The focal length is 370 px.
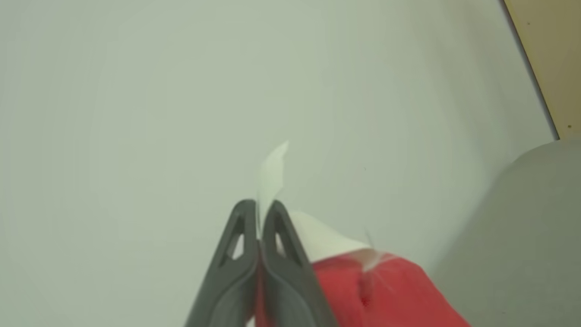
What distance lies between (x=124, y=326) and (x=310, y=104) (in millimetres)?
453

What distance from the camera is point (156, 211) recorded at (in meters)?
0.47

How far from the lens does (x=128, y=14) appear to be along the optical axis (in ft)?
1.60

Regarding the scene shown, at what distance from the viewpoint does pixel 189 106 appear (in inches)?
20.63

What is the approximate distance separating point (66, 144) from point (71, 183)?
1.82 inches

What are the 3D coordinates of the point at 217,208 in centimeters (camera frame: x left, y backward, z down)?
(10.3, -52.5, 6.5)

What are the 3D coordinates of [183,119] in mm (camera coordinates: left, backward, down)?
(150, -516, -61)

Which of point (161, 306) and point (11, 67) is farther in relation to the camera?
point (161, 306)

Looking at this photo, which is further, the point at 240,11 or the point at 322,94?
the point at 322,94

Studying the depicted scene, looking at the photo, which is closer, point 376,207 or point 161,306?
point 161,306

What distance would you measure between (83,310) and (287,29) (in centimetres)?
53.7

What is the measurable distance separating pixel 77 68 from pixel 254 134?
261mm

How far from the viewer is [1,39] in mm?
384

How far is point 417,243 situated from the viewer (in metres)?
0.79

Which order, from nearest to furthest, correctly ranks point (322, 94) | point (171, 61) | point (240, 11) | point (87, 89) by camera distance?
1. point (87, 89)
2. point (171, 61)
3. point (240, 11)
4. point (322, 94)

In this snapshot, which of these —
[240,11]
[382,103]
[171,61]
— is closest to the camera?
[171,61]

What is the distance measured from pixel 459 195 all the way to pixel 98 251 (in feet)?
2.62

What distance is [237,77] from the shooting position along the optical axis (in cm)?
58.8

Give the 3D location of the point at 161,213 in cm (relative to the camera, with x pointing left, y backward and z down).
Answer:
(16.7, -47.3, 6.5)

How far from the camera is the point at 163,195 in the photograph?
478mm

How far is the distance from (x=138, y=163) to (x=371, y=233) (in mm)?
446

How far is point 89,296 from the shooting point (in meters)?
0.40

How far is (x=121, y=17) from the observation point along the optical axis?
0.48m
